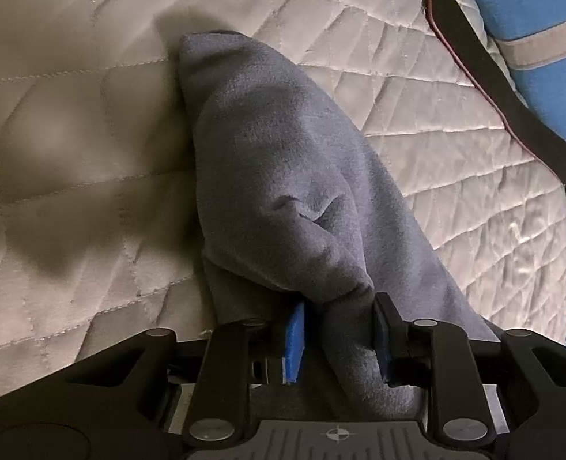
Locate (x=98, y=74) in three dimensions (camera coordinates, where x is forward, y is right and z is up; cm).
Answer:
(14.3, -7.0, 5.6)

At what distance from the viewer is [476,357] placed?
0.085 meters

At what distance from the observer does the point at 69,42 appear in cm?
13.5

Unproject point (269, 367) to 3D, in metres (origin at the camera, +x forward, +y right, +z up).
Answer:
(0.100, -0.004, -0.033)

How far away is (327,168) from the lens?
0.479 ft

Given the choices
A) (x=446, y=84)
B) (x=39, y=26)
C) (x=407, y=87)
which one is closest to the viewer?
(x=39, y=26)

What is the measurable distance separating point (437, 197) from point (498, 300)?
5.32 inches

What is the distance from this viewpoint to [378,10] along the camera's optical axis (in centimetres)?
26.1

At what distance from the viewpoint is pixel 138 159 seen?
154mm

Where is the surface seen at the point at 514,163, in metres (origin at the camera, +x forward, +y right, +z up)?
(0.408, 0.245, 0.069)

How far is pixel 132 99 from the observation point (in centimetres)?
15.2

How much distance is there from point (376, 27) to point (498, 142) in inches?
8.11

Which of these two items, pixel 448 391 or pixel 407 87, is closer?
pixel 448 391

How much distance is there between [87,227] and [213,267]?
4.9cm

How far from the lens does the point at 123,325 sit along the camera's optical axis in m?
0.148

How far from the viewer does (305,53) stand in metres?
0.211

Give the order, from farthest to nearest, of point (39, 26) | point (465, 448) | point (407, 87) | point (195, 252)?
point (407, 87)
point (195, 252)
point (39, 26)
point (465, 448)

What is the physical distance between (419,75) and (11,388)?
319 millimetres

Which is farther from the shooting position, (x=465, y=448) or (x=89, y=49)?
(x=89, y=49)

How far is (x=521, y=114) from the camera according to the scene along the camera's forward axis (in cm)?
40.3

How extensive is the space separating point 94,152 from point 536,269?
0.458 metres

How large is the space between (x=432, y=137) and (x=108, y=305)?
260 millimetres
